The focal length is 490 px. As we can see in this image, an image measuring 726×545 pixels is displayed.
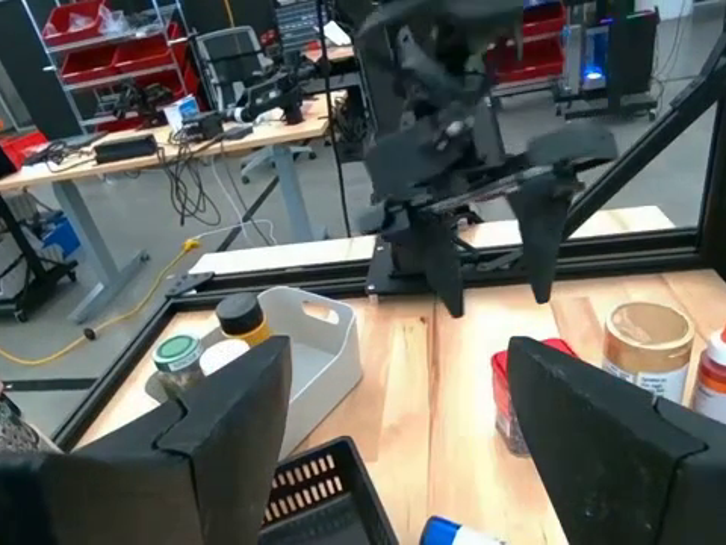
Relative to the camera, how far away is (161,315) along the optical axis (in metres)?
0.71

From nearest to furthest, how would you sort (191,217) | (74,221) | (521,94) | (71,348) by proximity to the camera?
(71,348)
(74,221)
(191,217)
(521,94)

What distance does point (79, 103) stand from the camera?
4.55 meters

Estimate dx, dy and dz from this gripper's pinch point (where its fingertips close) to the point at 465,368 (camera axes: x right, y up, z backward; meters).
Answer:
(0.100, -0.082, -0.412)

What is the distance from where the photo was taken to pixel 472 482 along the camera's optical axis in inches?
15.95

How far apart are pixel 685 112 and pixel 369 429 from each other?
45.9cm

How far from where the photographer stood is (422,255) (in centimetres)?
36.6

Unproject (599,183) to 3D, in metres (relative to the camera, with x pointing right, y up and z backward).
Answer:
(0.271, 0.101, -0.561)

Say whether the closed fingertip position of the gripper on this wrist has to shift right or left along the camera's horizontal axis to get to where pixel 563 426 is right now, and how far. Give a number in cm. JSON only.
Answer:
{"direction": "right", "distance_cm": 2.5}

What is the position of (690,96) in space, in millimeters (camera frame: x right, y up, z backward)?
(337, 181, -503)

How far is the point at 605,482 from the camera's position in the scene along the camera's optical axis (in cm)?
7.1

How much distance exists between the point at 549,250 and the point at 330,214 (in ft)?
8.86

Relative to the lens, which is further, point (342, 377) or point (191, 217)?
point (191, 217)

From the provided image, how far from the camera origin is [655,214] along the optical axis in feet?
2.38

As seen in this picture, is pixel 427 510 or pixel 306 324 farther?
pixel 306 324

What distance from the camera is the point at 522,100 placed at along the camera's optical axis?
4403mm

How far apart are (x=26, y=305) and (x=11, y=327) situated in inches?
5.61

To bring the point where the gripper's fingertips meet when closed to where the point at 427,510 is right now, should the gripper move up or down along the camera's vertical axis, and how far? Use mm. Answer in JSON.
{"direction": "down", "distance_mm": 172}

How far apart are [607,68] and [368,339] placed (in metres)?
3.76

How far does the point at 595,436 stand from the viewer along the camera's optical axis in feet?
0.24

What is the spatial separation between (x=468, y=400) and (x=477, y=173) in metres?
0.26

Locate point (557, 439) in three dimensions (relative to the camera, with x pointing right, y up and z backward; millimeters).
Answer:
(34, -29, -85)

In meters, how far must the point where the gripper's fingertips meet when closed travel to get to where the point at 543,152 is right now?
0.21

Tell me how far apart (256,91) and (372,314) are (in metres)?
1.58

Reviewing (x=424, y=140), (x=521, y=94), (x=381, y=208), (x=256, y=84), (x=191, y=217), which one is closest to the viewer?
(x=424, y=140)

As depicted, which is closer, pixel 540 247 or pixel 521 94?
pixel 540 247

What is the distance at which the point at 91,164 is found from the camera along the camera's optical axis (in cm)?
207.2
